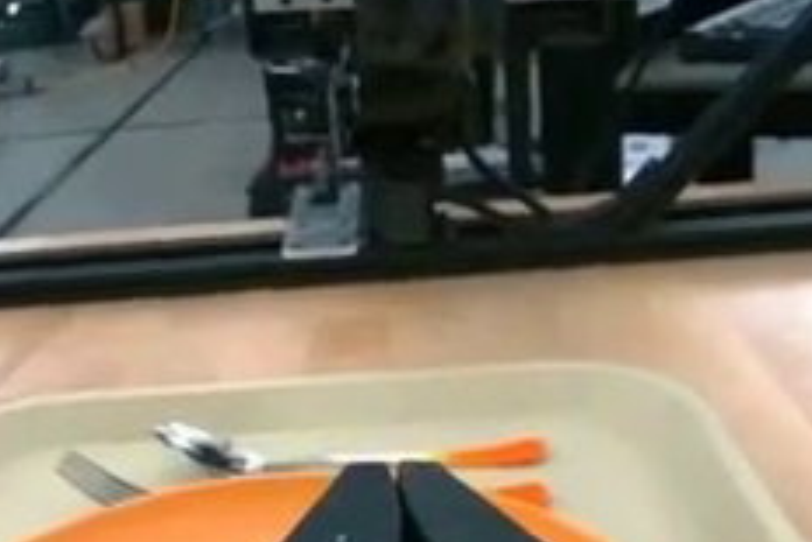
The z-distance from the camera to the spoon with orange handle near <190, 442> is 20.4 inches.
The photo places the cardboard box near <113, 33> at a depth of 239.9 inches.
